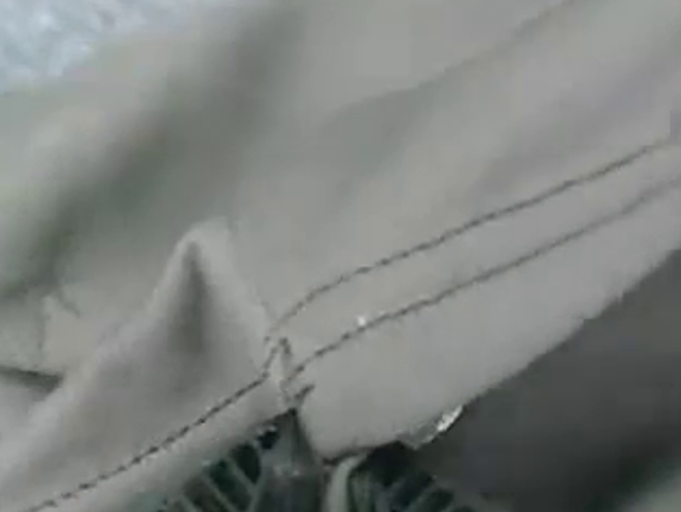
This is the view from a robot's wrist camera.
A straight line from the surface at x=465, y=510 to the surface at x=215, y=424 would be 5.2 centimetres long.
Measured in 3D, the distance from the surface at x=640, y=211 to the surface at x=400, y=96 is 4.3 centimetres.
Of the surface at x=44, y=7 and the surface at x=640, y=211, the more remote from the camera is the surface at x=44, y=7.
